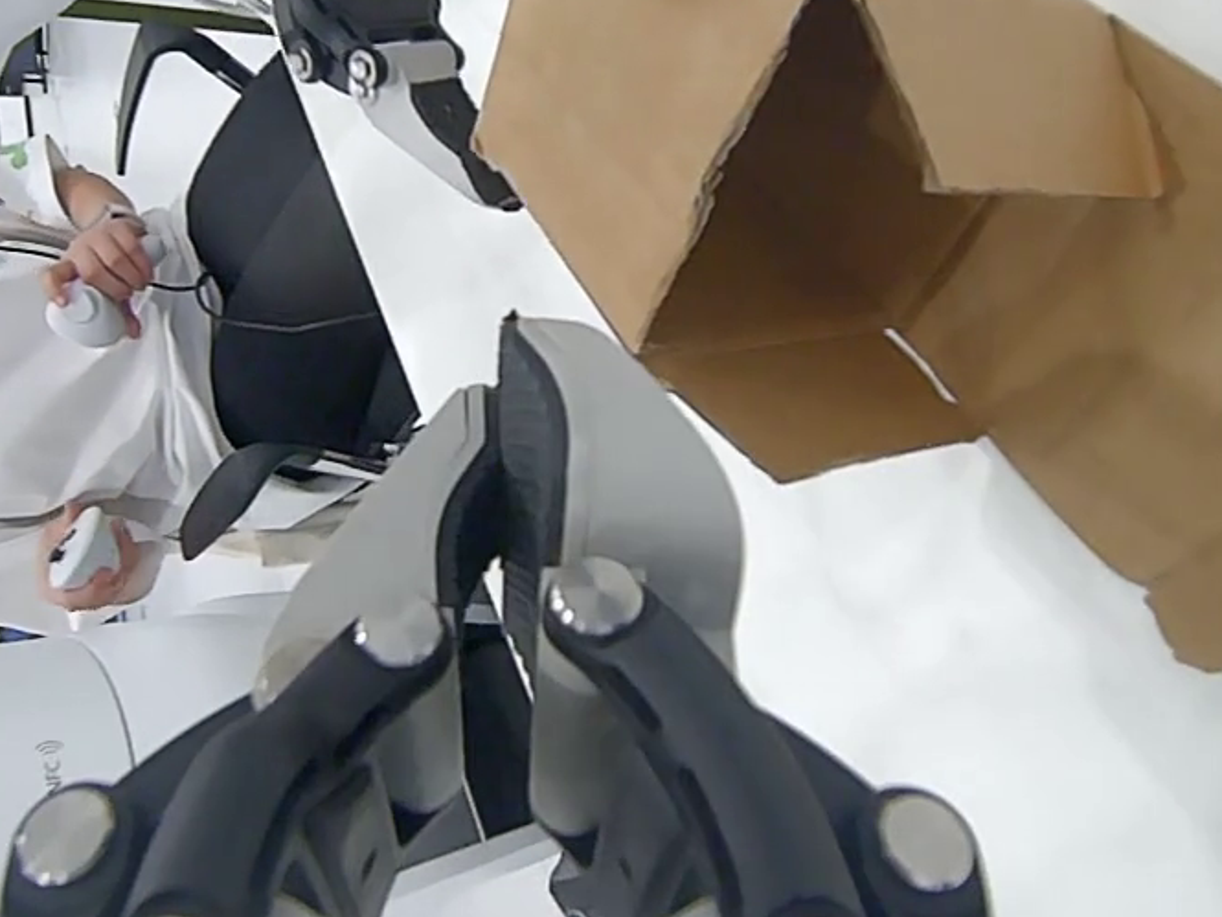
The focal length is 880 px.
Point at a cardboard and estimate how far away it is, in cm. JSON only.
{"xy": [862, 177], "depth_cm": 21.3}
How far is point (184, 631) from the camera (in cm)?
53.8
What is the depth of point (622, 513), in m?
0.094
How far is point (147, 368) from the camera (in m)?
0.858
